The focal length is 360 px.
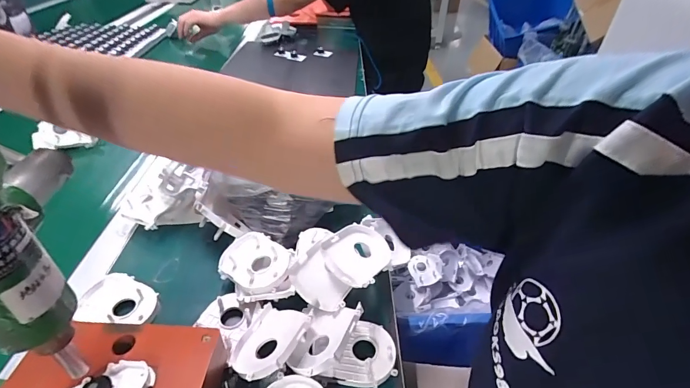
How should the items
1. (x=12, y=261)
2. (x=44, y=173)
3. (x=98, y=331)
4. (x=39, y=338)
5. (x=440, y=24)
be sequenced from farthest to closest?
(x=440, y=24) > (x=98, y=331) > (x=44, y=173) > (x=39, y=338) > (x=12, y=261)

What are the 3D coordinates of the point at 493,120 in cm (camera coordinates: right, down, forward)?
(8.6, -4.3, 21.2)

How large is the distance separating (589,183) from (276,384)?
29.5cm

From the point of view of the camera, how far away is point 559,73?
20.0 cm

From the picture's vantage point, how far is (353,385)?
35.1 centimetres

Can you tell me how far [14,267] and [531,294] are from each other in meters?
0.268

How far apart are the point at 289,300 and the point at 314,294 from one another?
0.113 ft

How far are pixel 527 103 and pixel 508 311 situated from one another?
12.3 cm

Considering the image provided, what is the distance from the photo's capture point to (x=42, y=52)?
23.6 centimetres

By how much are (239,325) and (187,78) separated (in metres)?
0.256

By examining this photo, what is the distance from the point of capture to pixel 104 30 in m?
1.115

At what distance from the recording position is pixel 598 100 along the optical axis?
18.0cm

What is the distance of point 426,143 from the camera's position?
0.224 meters

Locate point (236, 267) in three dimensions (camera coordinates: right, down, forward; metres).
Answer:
(-0.126, 0.085, 0.425)

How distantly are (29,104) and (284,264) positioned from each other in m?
0.269

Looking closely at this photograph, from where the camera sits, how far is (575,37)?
4.686 ft

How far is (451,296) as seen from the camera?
880mm

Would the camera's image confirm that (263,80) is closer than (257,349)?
No

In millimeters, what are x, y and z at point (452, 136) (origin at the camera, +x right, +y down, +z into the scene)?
(65, -35, 220)

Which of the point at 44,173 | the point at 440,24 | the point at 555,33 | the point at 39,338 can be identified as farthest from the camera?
the point at 440,24

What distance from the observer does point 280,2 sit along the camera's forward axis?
1.043 meters

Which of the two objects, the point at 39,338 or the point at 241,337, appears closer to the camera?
the point at 39,338

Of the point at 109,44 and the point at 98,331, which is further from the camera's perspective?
the point at 109,44
